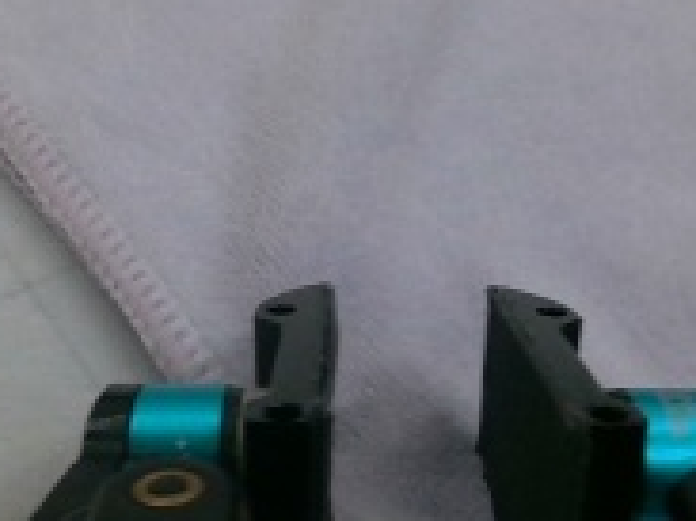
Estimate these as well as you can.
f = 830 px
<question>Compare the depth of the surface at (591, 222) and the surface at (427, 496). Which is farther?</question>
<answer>The surface at (591, 222).</answer>
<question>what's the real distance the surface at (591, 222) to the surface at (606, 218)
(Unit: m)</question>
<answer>0.004 m.</answer>
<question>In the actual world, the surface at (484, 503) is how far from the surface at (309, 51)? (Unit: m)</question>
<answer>0.085 m.</answer>
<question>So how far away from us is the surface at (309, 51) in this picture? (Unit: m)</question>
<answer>0.146 m.</answer>
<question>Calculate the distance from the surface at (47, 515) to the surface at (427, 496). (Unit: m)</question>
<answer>0.044 m.</answer>
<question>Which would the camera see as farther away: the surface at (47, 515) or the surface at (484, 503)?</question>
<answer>The surface at (484, 503).</answer>
